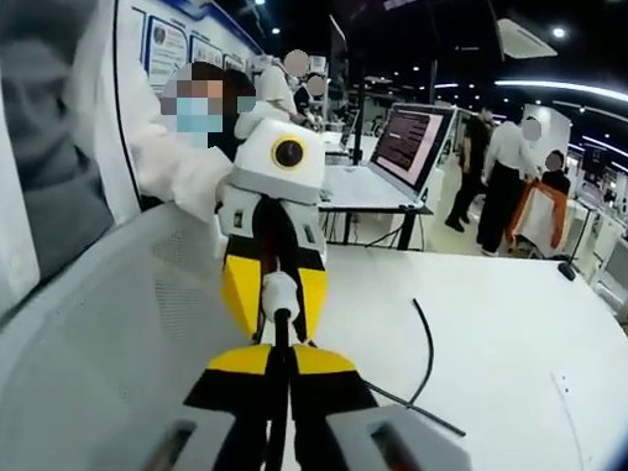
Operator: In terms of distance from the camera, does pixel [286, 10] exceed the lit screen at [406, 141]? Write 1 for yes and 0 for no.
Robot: 1
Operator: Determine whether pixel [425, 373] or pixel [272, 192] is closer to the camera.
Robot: pixel [272, 192]
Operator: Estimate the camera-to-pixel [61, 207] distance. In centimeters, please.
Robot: 13.9
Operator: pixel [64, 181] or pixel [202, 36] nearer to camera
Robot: pixel [64, 181]
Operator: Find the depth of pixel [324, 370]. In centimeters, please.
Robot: 8.5
